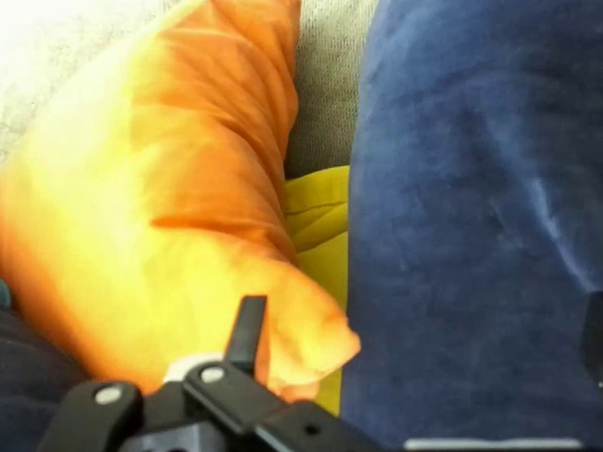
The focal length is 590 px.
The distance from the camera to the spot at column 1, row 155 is 0.629m.
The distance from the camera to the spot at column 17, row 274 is 0.300m.
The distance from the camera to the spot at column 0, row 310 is 0.261m.
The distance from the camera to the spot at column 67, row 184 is 0.286m.
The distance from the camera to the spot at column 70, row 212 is 0.278m.
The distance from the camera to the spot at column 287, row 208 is 0.381m.
